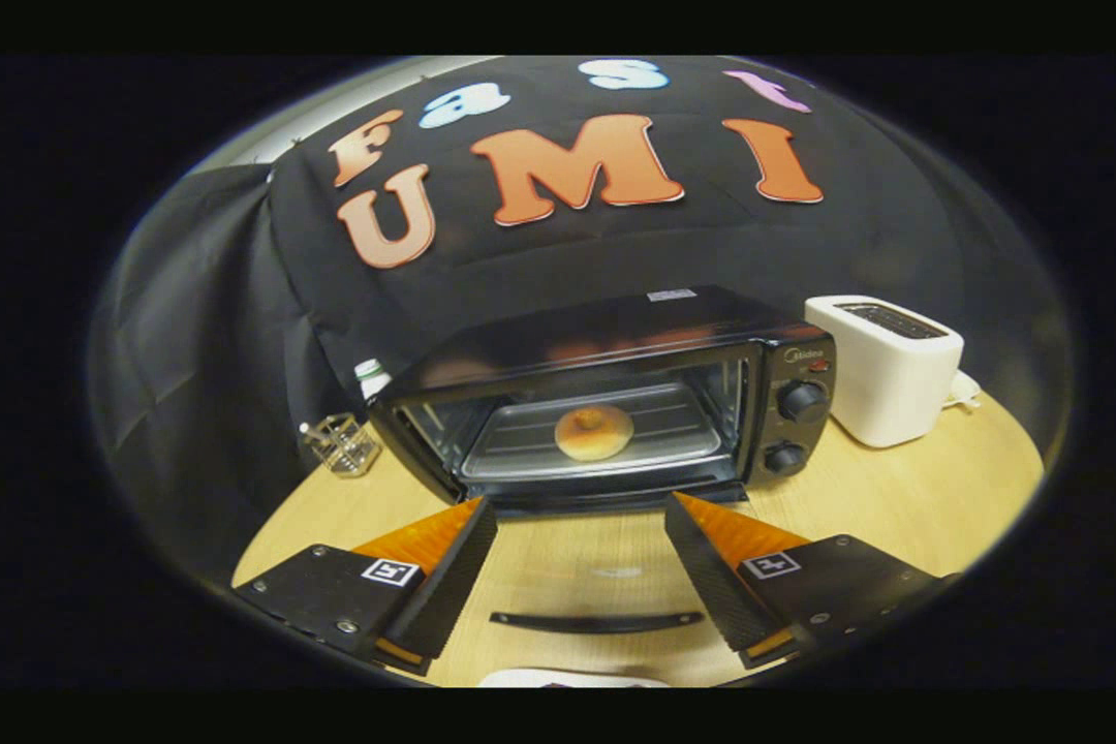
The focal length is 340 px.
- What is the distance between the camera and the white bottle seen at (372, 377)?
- 39.6 centimeters
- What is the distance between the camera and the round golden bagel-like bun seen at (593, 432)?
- 30.0 centimeters
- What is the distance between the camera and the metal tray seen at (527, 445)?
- 33.2 centimeters
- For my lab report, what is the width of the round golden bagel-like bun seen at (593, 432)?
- 7.3 centimeters
